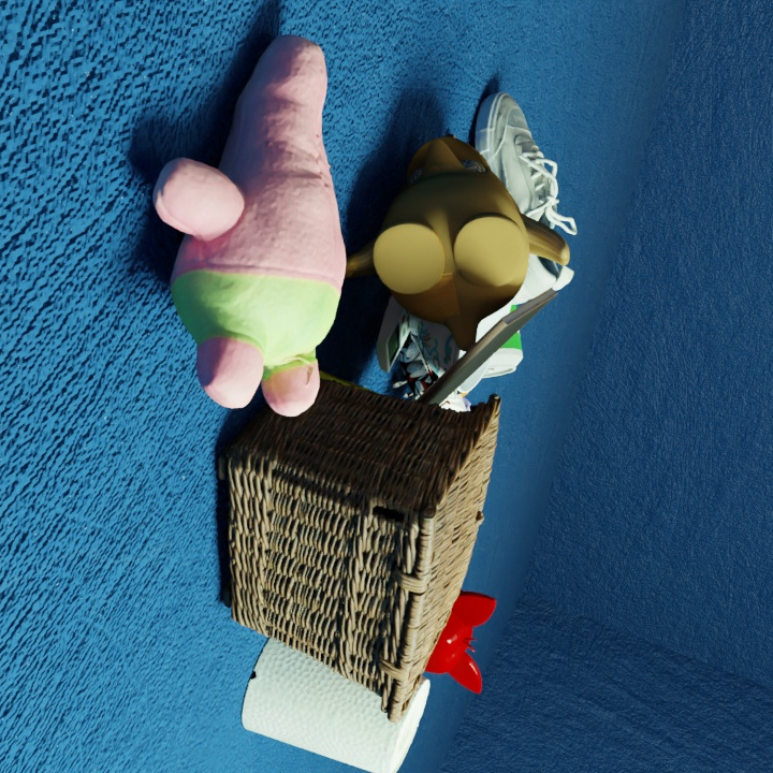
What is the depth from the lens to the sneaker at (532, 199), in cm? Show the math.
Edges: (502, 92), (545, 290)
True size parallel to the image plane: about 22.5 cm
Size in the image = sqrt((545 - 502)^2 + (290 - 92)^2) = 203 px
Focal length: about 990 px
Depth = focal length * true size / size in the image = 990 * 22.5 / 203 = 109.7 cm
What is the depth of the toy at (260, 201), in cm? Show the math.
Edges: (267, 47), (306, 410)
True size parallel to the image plane: about 22.4 cm
Size in the image = sqrt((306 - 267)^2 + (410 - 47)^2) = 365 px
Depth = focal length * true size / size in the image = 990 * 22.4 / 365 = 60.8 cm
